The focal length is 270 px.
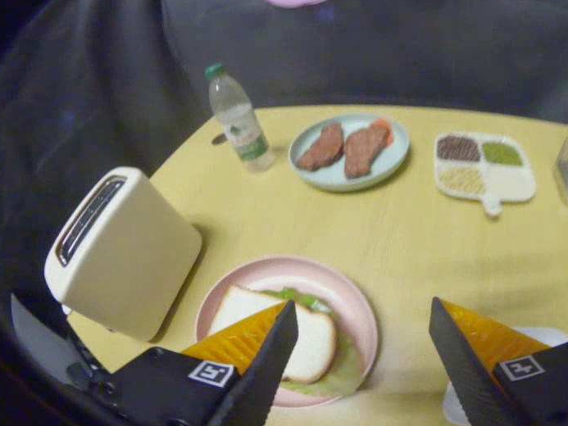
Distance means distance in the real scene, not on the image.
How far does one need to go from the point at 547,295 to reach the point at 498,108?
0.53 m

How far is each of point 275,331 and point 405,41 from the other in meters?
0.65

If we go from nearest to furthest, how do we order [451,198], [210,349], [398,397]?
[210,349], [398,397], [451,198]

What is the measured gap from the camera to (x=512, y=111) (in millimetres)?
426

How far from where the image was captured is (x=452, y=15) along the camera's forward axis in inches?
12.85

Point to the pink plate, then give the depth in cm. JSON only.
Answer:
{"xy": [352, 306], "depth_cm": 26.4}

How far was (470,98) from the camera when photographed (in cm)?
47.0

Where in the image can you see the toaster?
(122, 252)

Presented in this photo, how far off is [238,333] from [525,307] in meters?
0.30

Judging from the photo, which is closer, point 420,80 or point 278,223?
point 278,223

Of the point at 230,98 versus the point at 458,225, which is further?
the point at 230,98

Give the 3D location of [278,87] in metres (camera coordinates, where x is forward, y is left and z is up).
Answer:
(0.722, 0.041, 0.421)

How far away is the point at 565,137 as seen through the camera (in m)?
0.31

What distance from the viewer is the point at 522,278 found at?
0.705 feet

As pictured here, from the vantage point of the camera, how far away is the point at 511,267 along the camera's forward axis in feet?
0.76

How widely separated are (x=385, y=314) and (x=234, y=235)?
257 mm

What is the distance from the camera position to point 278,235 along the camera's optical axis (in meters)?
0.39

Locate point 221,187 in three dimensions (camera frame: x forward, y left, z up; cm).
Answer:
(51.1, 12.3, 5.5)

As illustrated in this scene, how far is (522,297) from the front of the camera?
7.92 inches
